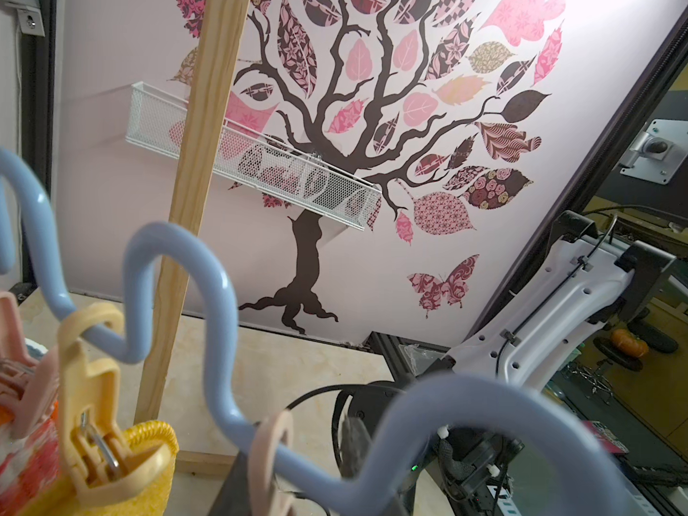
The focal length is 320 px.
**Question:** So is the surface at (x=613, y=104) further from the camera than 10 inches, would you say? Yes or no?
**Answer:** Yes

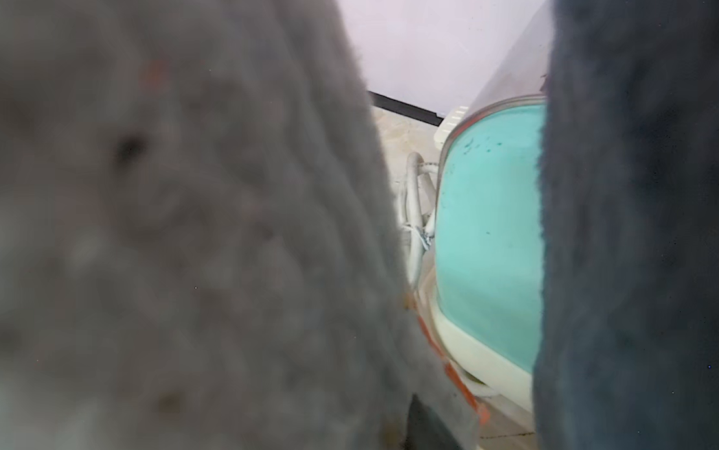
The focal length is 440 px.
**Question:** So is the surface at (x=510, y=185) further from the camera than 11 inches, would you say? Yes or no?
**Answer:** No

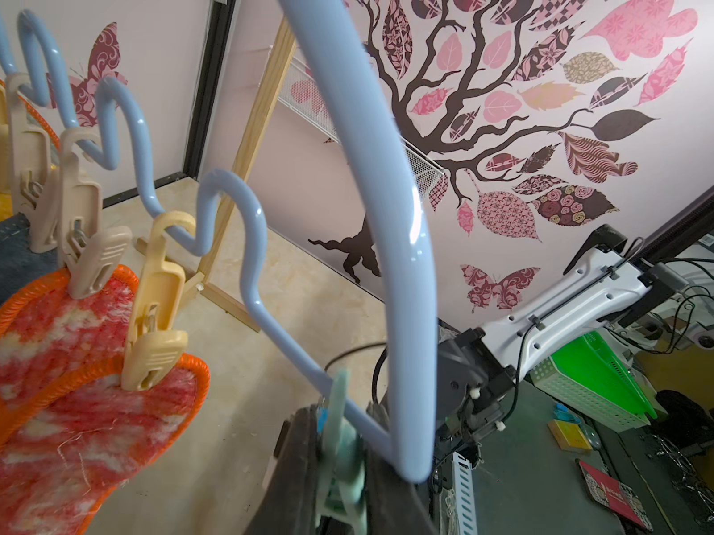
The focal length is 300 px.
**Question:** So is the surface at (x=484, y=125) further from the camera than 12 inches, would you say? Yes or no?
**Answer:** Yes

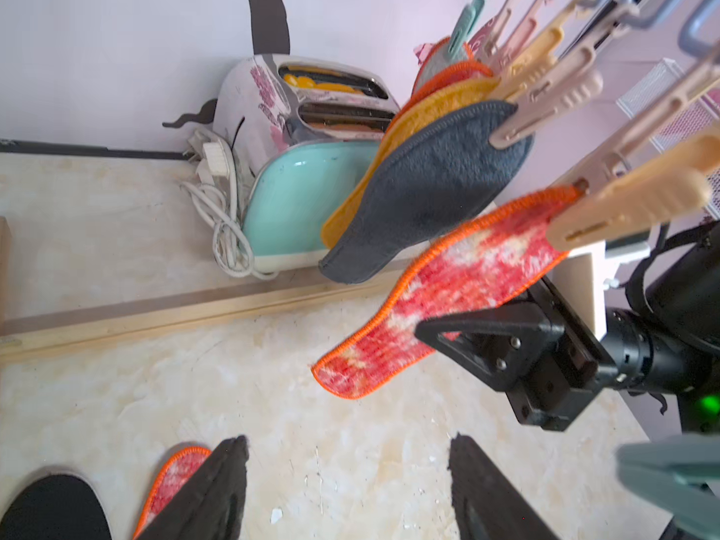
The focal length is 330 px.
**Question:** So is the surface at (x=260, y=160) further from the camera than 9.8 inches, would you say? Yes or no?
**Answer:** Yes

